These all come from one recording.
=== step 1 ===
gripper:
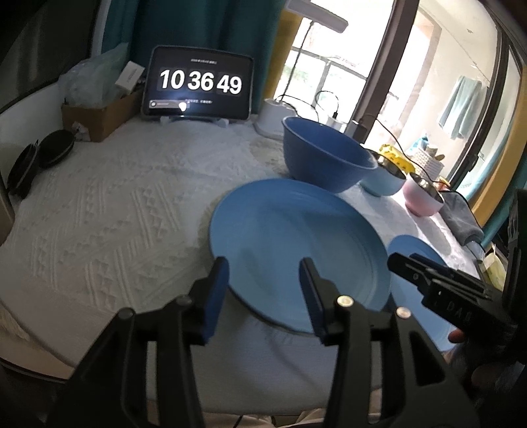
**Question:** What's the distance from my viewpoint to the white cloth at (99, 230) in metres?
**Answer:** 0.155 m

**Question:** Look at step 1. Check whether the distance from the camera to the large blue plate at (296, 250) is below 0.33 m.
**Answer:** Yep

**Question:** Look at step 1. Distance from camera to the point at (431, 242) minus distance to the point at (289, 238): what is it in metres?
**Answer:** 0.098 m

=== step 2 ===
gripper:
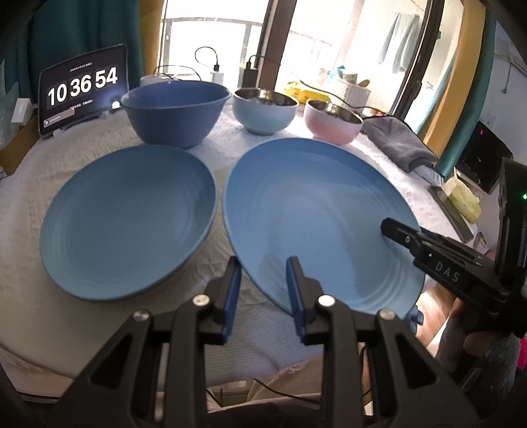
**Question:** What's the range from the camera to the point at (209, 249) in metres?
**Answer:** 0.176 m

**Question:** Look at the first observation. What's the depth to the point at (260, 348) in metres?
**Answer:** 0.130 m

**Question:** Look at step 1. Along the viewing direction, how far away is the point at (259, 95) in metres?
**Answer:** 0.448 m

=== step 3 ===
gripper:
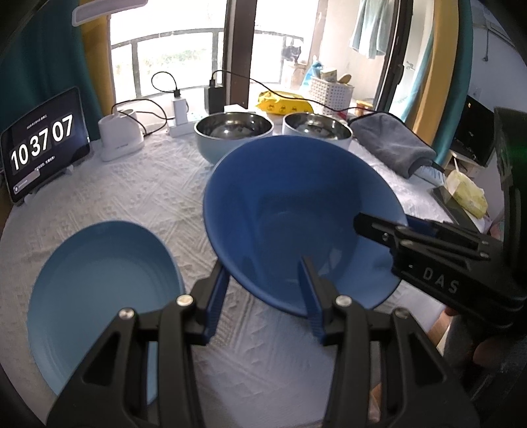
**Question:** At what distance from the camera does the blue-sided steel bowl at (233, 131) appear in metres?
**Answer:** 0.307 m

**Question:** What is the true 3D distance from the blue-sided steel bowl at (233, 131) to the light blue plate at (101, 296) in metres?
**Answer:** 0.295 m

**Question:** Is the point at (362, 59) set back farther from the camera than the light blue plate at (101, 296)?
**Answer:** Yep

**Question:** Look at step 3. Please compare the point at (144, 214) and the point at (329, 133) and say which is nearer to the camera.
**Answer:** The point at (144, 214)

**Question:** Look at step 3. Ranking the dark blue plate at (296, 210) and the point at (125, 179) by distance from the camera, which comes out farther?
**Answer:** The point at (125, 179)

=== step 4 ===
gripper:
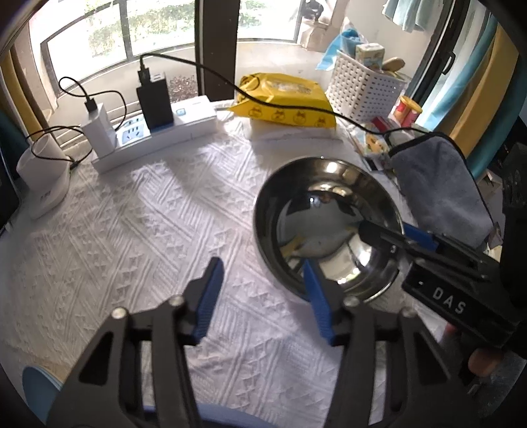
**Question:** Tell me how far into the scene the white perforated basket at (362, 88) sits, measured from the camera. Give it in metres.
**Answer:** 0.228 m

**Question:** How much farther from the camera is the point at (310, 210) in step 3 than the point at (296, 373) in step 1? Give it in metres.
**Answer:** 0.095 m

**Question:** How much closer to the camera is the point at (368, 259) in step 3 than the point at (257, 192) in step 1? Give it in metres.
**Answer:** 0.075 m

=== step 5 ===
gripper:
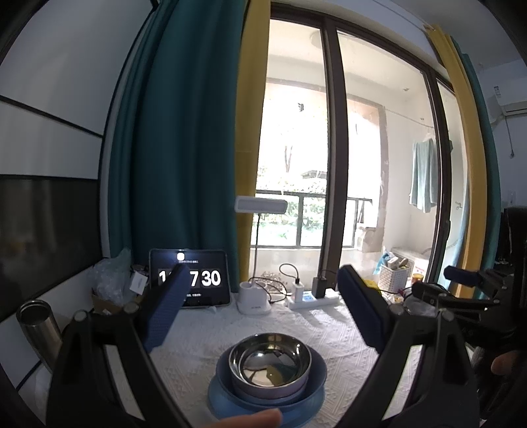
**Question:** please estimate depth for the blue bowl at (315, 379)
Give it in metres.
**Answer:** 0.218 m

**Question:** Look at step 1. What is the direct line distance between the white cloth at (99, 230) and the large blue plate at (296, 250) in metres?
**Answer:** 0.207 m

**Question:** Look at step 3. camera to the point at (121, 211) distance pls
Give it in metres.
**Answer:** 0.226 m

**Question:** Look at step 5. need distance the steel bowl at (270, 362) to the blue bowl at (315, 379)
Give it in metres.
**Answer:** 0.075 m

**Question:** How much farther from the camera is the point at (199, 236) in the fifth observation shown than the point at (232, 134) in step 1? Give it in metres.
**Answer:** 0.236 m

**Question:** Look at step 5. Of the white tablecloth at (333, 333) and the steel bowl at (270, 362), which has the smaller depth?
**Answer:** The steel bowl

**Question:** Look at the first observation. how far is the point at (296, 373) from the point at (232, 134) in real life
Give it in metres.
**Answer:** 0.396 m

